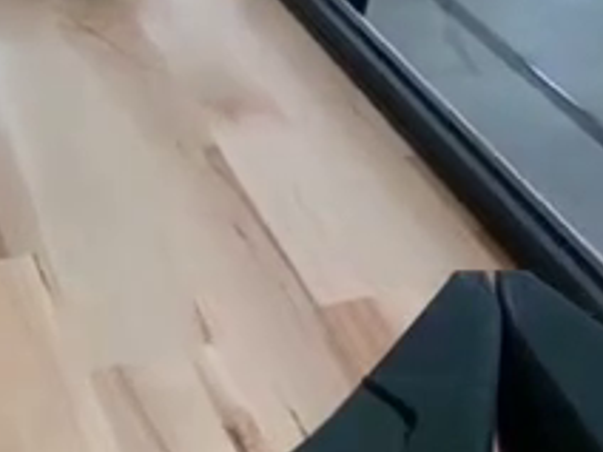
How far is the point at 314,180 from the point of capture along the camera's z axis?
42.6 cm

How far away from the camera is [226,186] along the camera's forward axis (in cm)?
41.3

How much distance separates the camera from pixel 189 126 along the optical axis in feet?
1.460

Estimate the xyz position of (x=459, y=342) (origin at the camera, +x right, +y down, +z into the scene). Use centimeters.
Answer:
(1.4, 1.0, 8.3)

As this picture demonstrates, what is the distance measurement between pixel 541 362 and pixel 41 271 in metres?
0.298

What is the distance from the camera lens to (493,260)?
40.0 cm

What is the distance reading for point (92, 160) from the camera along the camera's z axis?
1.357ft

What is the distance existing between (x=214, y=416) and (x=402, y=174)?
0.172 meters

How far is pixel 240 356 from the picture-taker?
0.335 metres

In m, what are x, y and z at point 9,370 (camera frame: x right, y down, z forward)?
(-0.093, 0.046, 0.317)

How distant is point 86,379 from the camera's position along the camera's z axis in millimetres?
318

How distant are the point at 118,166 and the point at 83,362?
0.376ft

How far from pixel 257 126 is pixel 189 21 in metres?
0.111

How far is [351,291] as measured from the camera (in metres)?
0.370

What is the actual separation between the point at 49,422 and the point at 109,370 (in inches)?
1.07

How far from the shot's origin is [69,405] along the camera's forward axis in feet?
1.013

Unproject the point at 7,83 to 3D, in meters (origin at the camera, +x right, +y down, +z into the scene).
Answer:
(-0.137, -0.068, 0.451)
